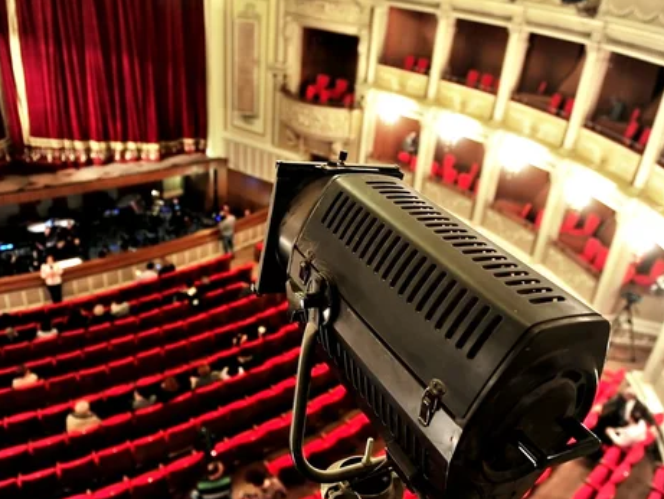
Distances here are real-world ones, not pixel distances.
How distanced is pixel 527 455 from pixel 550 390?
137 millimetres

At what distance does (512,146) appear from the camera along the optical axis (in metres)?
10.9

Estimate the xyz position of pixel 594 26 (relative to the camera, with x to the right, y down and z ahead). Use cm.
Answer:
(397, -337, 909)

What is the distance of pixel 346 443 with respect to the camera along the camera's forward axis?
6900 mm

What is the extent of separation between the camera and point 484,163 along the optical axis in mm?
11402

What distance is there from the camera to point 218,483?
608cm

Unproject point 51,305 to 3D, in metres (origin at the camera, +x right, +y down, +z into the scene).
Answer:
(-4.46, 0.88, 9.37)

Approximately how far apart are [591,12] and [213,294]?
736cm

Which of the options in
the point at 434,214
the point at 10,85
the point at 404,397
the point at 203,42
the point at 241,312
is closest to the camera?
the point at 404,397

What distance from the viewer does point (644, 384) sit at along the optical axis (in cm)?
882

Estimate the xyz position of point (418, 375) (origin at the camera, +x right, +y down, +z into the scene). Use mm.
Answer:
(182, 266, 1245)

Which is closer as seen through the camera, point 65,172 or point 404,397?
point 404,397

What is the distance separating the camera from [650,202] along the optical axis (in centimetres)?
868

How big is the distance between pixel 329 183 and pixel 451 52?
12.5 m

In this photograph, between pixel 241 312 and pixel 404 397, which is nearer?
pixel 404 397

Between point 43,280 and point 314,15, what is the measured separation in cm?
766

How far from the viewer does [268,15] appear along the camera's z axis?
13222mm

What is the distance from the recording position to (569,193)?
10.1 meters

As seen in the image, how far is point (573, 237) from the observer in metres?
11.1

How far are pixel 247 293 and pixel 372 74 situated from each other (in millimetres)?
5761

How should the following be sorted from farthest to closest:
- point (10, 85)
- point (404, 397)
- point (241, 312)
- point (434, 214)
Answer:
1. point (10, 85)
2. point (241, 312)
3. point (434, 214)
4. point (404, 397)

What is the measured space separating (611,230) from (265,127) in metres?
7.92
